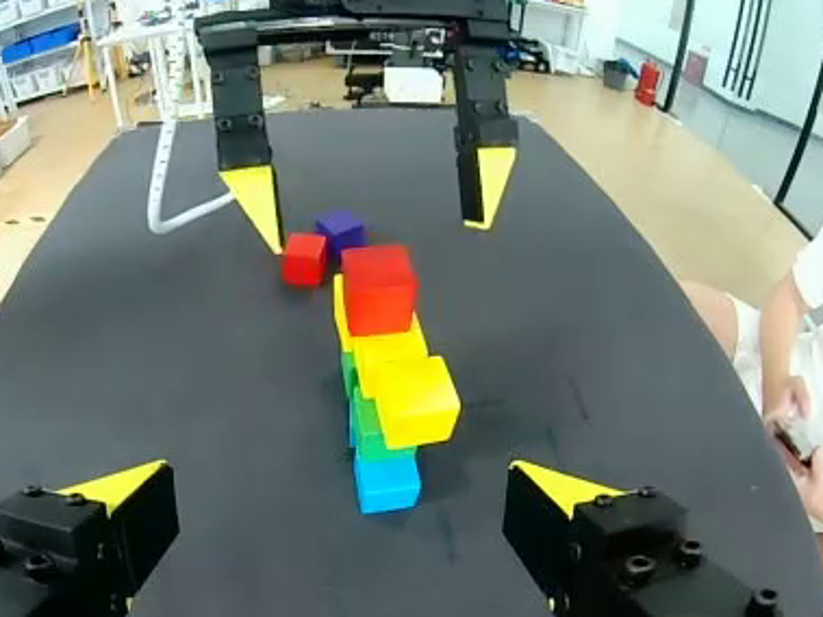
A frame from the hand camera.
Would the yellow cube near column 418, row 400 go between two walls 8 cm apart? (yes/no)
Yes.

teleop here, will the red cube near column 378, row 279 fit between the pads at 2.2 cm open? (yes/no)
No.

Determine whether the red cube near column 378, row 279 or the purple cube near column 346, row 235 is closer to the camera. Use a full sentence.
Of the purple cube near column 346, row 235 and the red cube near column 378, row 279, the one nearer the lens is the red cube.

